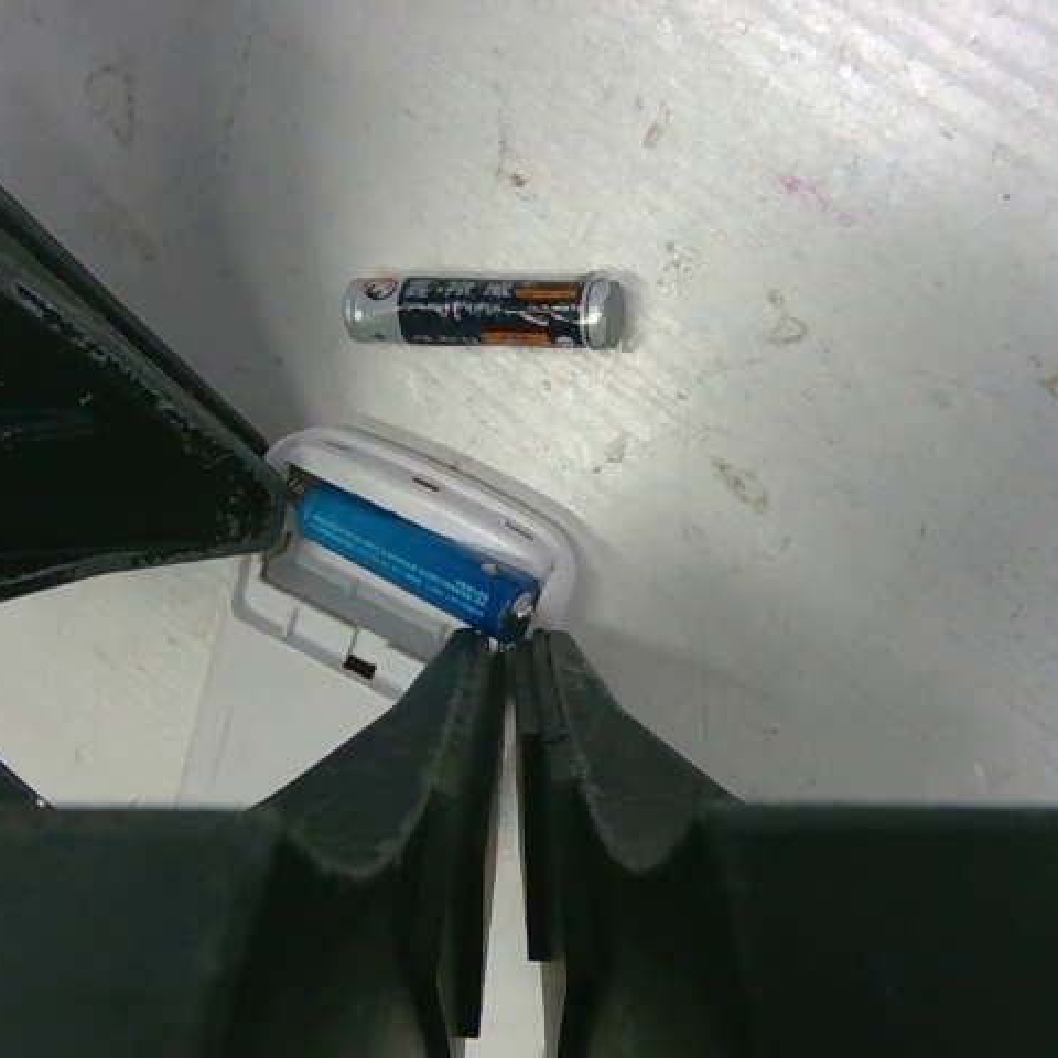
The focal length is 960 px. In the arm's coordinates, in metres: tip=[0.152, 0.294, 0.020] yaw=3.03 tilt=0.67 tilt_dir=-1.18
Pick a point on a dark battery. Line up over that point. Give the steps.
Dark battery: at (486, 307)
Going straight down, the gripper lands at: (535, 616)
Gap right in the image ~ -0.004 m
Gap up in the image ~ 0.051 m
Image right, in the arm's axes = (cos(yaw), sin(yaw)) = (cos(3.03), sin(3.03)) = (-0.994, 0.111)
Image up, in the arm's axes = (-sin(yaw), cos(yaw)) = (-0.111, -0.994)
Move = gap right * image right + gap up * image up = -0.004 * (-0.994, 0.111) + 0.051 * (-0.111, -0.994) = (-0.002, -0.051) m
Goal = tip + move = (0.152, 0.294) + (-0.002, -0.051) = (0.150, 0.243) m
Distance to move = sqrt((-0.002)**2 + (-0.051)**2) = 0.051 m
Lined up before the move (within 0.02 m)? 0.051 >= 0.02, so no
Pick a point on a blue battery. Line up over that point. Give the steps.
Blue battery: at (411, 558)
Going straight down, the gripper lands at: (535, 616)
Gap right in the image ~ -0.015 m
Gap up in the image ~ 0.012 m
Image right, in the arm's axes = (cos(yaw), sin(yaw)) = (cos(3.03), sin(3.03)) = (-0.994, 0.111)
Image up, in the arm's axes = (-sin(yaw), cos(yaw)) = (-0.111, -0.994)
Move = gap right * image right + gap up * image up = -0.015 * (-0.994, 0.111) + 0.012 * (-0.111, -0.994) = (0.014, -0.014) m
Goal = tip + move = (0.152, 0.294) + (0.014, -0.014) = (0.166, 0.280) m
Distance to move = sqrt(0.014**2 + (-0.014)**2) = 0.01980 m
Lined up before the move (within 0.02 m)? 0.01980 < 0.02, so yes
